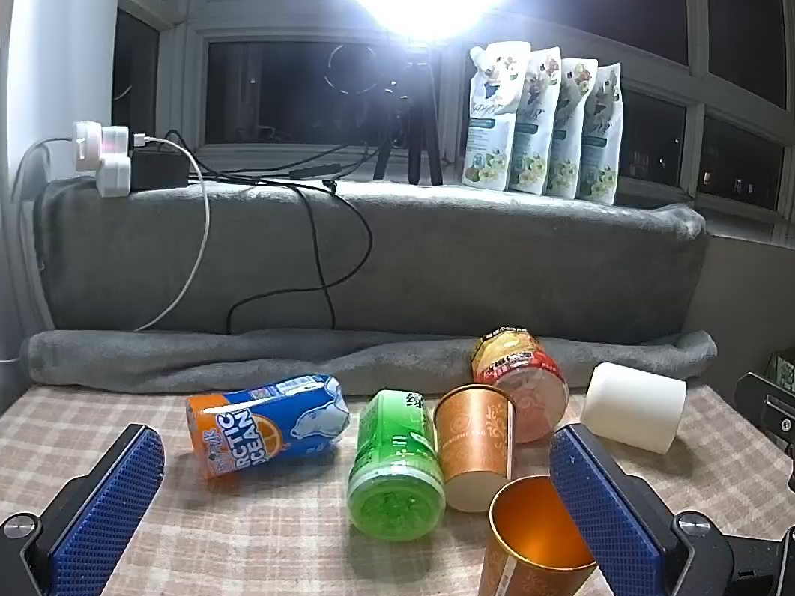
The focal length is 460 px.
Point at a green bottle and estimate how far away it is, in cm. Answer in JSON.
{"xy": [395, 474], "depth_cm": 26.8}
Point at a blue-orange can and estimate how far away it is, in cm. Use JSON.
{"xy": [264, 424], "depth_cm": 32.9}
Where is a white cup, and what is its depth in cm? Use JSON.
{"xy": [633, 406], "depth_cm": 35.4}
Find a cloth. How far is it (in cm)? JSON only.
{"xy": [252, 582], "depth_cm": 24.5}
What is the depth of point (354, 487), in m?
0.276
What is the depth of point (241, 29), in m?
1.020
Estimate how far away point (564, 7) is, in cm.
105.9
